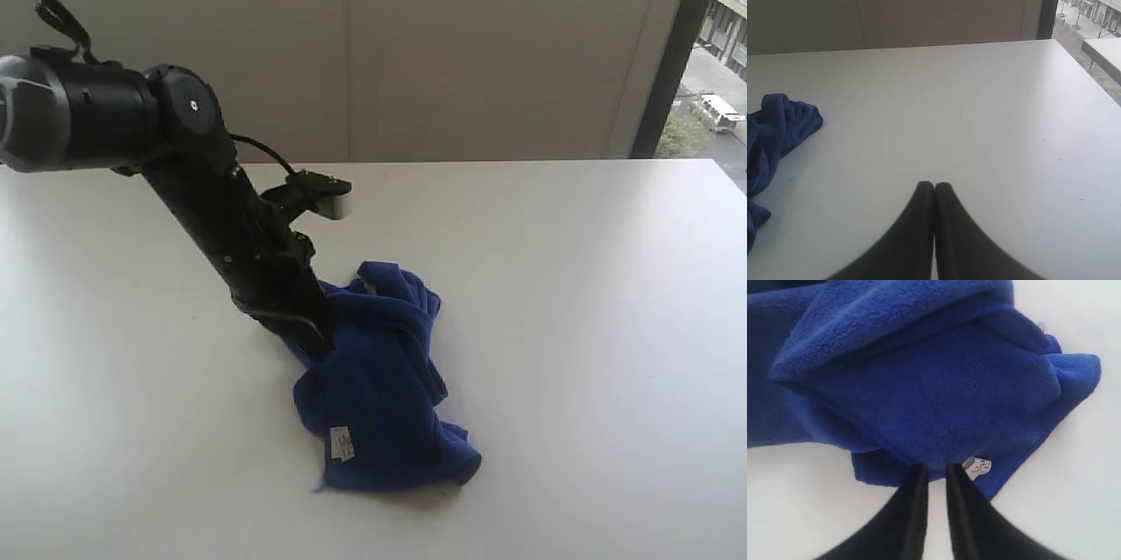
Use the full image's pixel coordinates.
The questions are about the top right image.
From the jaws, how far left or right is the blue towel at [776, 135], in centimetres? left 20.1 cm
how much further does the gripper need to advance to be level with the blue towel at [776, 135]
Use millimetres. 253 mm
